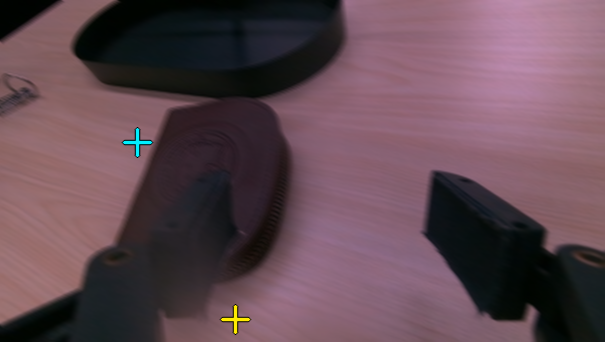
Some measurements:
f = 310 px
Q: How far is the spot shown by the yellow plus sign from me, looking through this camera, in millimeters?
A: 150 millimeters
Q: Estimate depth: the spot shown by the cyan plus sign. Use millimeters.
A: 248 millimeters
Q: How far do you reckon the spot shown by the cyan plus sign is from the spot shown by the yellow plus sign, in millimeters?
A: 170 millimeters
